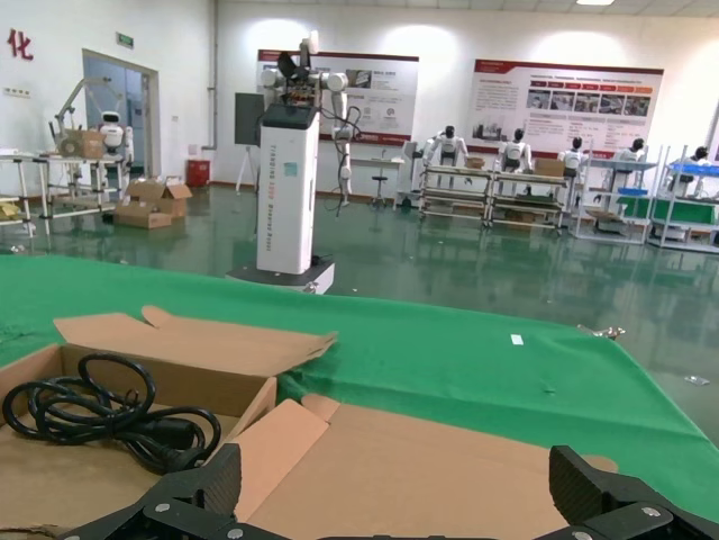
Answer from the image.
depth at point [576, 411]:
0.51 metres
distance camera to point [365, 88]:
6.36 metres
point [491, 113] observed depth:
6.22 metres
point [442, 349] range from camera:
0.65 metres
